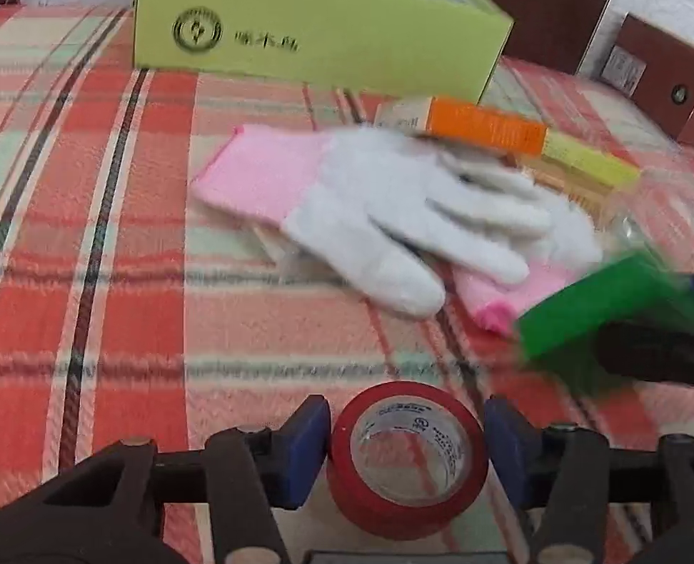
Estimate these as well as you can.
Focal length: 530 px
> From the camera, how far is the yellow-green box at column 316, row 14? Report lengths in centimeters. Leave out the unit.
34.2
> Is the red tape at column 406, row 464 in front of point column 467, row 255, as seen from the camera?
yep
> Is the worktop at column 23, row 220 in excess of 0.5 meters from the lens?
nope
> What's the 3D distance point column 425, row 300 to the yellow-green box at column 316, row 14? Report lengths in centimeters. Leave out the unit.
23.4
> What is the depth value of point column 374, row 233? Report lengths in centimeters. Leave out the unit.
23.6
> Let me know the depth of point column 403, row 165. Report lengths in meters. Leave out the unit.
0.263
